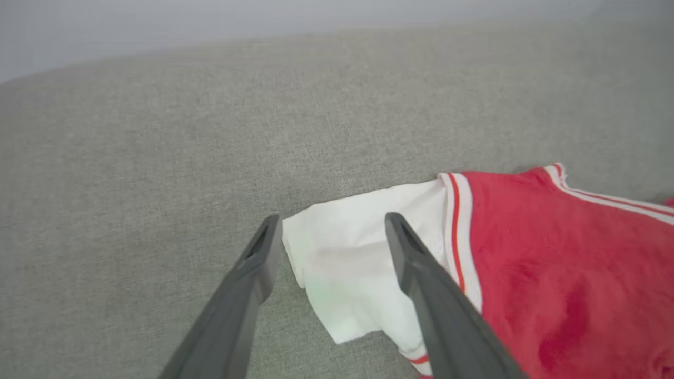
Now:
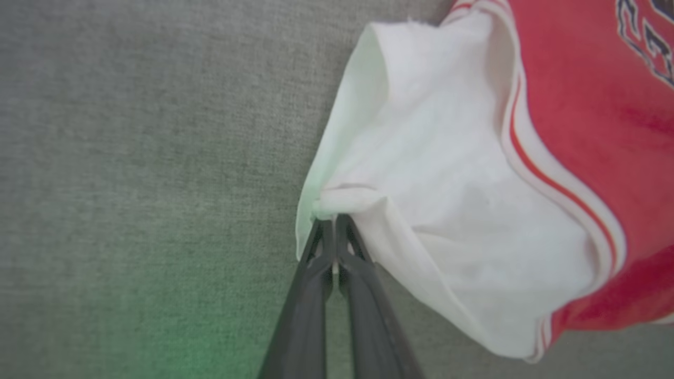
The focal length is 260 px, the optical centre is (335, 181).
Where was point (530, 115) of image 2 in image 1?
out of view
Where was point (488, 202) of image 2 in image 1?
out of view
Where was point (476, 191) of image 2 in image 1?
out of view
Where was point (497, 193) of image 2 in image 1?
out of view
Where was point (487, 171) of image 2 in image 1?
out of view
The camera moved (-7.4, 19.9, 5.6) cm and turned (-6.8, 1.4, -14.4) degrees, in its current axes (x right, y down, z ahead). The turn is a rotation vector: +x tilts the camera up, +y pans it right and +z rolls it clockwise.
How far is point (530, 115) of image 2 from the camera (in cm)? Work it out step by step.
Same point in image 1: out of view, so can't triangulate
Depth ≈ 11.2 cm
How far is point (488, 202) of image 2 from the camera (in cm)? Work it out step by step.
Same point in image 1: out of view, so can't triangulate
Depth ≈ 11.0 cm
